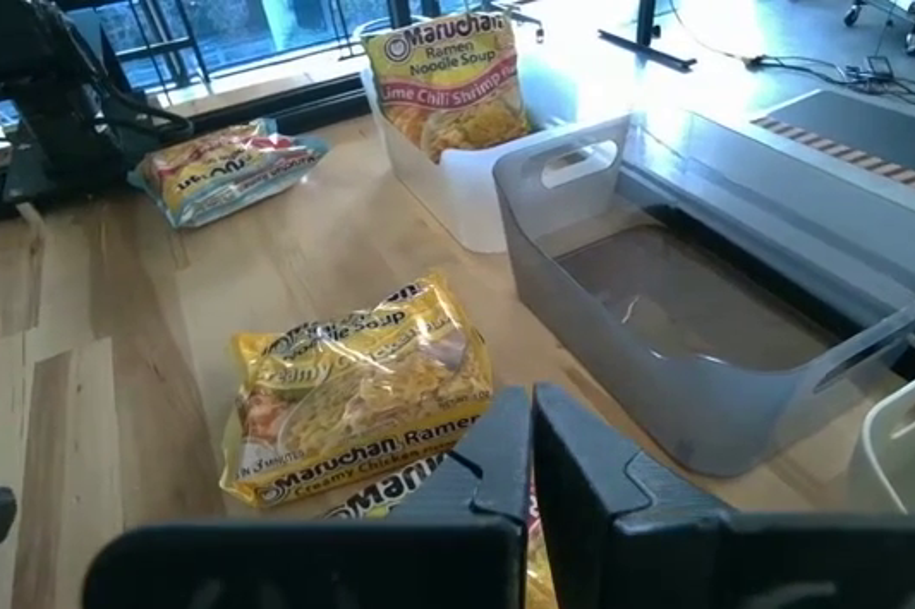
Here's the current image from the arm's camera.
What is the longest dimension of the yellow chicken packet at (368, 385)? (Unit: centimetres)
around 12.9 cm
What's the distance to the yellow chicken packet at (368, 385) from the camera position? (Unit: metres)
around 0.258 m
